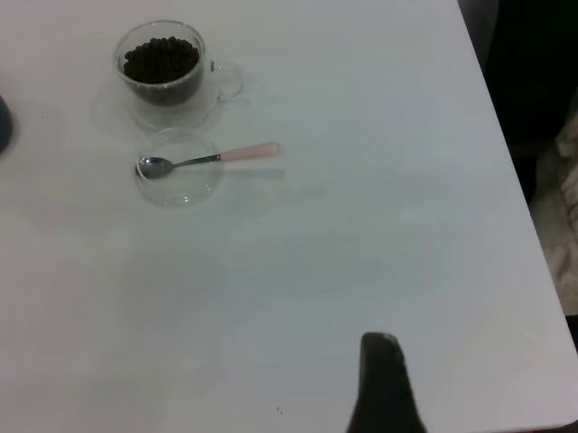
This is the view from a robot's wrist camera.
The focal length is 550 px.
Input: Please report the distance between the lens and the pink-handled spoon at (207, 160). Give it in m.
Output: Approximately 0.559 m.
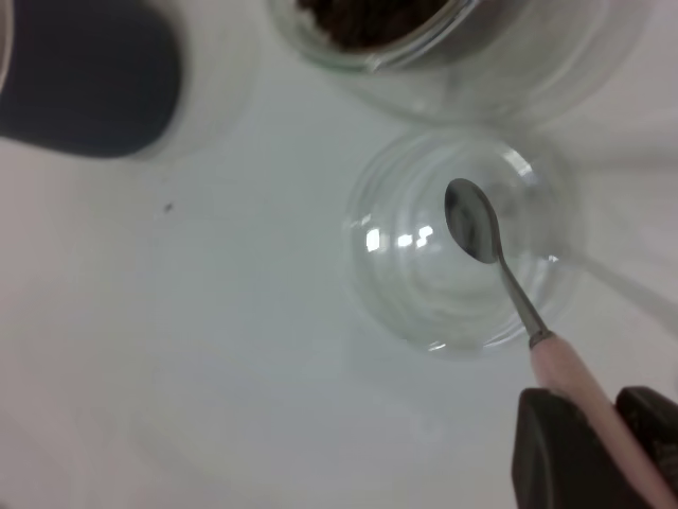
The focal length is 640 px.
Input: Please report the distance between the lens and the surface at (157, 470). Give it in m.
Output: Approximately 0.364 m.
